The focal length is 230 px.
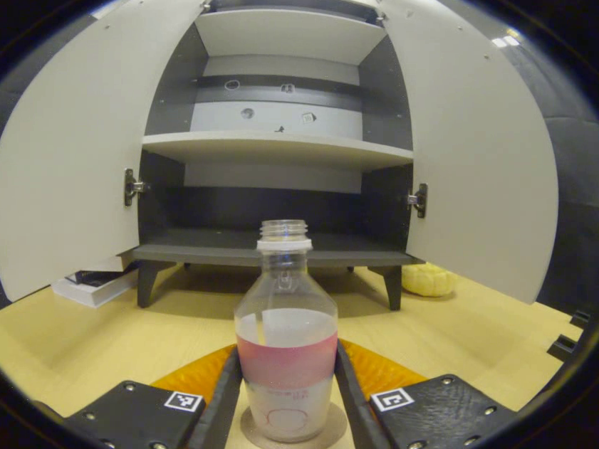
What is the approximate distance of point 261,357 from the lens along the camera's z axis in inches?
4.00

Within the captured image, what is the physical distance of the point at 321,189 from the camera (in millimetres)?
618

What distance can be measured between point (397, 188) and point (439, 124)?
0.18m

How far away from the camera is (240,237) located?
47.2cm

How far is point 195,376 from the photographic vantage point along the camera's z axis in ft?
0.28

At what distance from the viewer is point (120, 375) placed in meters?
0.16

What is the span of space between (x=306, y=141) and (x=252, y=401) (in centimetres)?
35.9

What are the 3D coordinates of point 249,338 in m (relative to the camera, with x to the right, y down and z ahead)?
(-0.026, 0.070, 0.106)

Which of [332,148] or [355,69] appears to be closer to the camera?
[332,148]

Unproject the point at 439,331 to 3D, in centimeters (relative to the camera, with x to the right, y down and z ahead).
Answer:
(27.3, 22.6, 33.0)

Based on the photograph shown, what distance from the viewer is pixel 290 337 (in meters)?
0.10

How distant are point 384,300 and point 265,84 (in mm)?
748

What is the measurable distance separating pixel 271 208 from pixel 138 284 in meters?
0.39

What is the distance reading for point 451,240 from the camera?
282mm

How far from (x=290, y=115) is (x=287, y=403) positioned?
27.67 inches

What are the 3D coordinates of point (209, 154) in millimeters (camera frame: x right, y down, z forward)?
(-182, -166, 419)

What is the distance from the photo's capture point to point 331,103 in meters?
0.61

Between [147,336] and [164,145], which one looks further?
[164,145]

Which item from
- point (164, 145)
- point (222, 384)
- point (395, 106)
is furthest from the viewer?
point (395, 106)

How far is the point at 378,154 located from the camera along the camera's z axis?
37.0 cm

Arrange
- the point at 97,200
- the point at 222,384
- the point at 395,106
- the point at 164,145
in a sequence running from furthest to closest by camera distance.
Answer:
the point at 395,106 > the point at 164,145 > the point at 97,200 > the point at 222,384

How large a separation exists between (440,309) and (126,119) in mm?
729

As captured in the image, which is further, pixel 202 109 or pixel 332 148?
pixel 202 109
